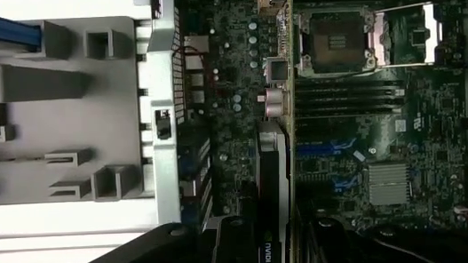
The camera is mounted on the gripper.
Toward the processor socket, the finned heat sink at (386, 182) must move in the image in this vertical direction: up.
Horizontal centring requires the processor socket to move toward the left.
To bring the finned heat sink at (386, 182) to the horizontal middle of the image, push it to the left.
